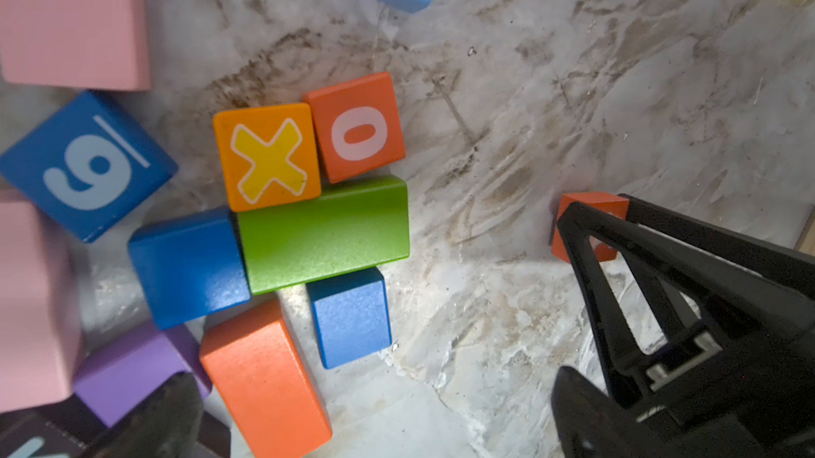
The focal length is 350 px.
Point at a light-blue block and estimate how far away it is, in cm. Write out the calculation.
Pixel: (348, 298)
Opposite edges: (315, 325), (388, 310)
Span in pixels = √((388 - 315)² + (325 - 310)²) = 75 px
Real span ≈ 2.8 cm
Distance from the camera = focal length · real span / span in pixels = 350 · 2.8 / 75 = 13.1 cm
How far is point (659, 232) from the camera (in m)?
0.16
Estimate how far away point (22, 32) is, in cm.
8.6
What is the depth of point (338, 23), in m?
0.12
